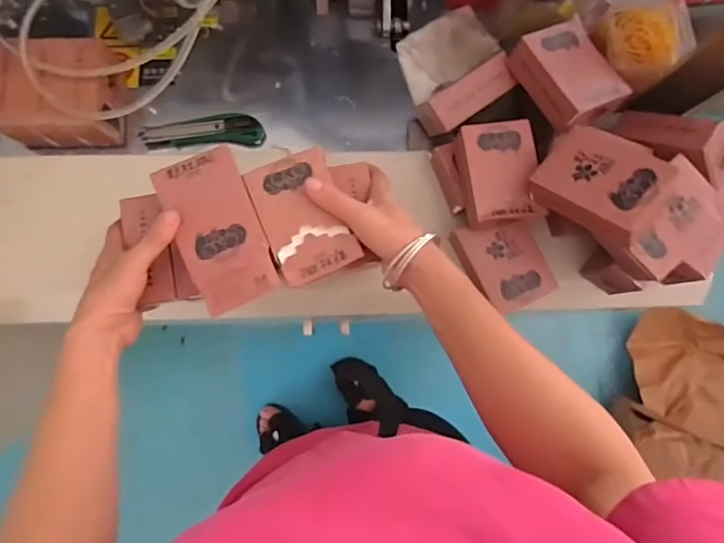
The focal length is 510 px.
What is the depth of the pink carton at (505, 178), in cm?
54.6
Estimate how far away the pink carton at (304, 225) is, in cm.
46.4
